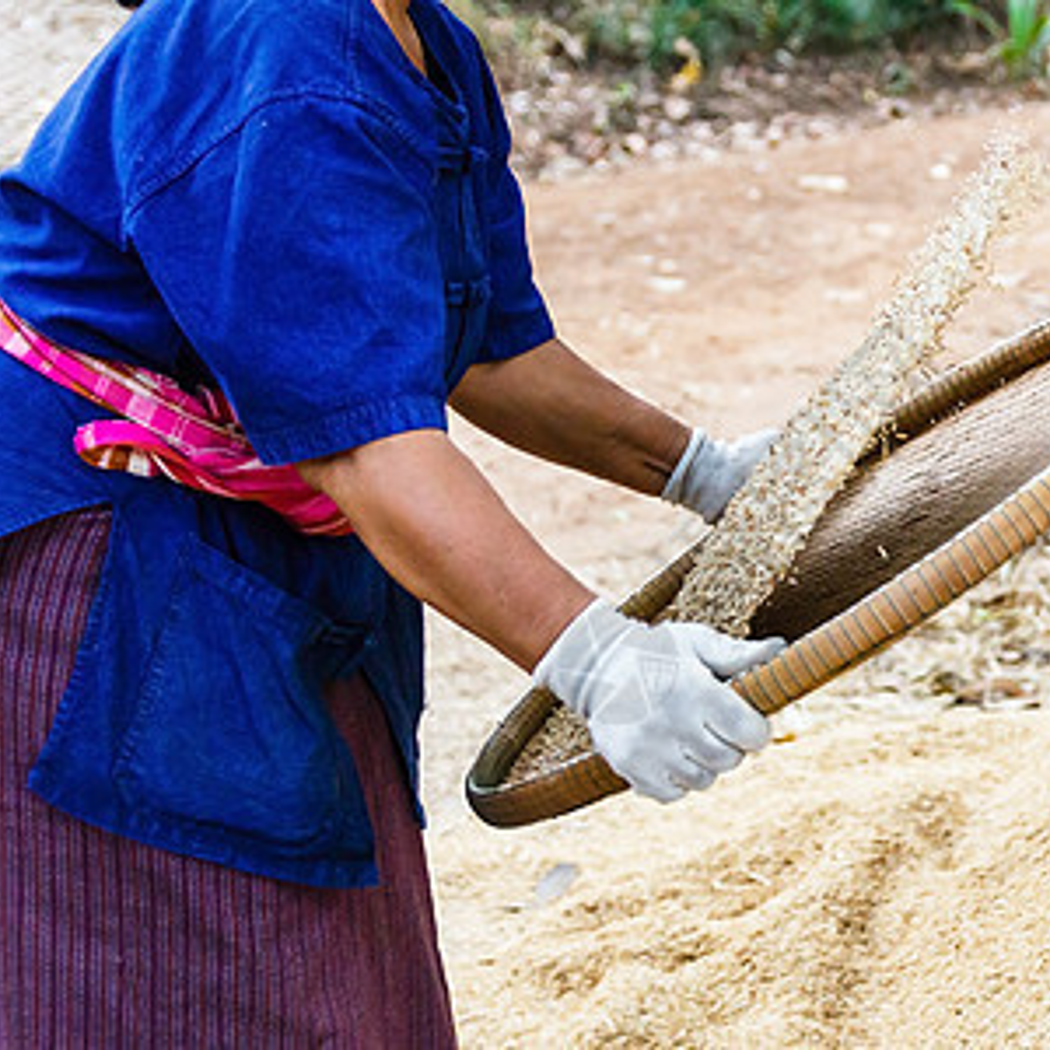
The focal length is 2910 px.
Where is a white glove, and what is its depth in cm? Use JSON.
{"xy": [656, 698], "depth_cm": 203.8}
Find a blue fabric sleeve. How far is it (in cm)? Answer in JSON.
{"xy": [306, 274], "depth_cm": 195.2}
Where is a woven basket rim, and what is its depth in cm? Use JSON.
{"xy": [929, 568], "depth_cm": 194.2}
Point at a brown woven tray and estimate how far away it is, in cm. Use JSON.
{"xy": [929, 512], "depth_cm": 235.3}
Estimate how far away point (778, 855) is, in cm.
305.8
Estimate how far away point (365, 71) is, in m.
2.02
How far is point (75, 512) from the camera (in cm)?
216.1
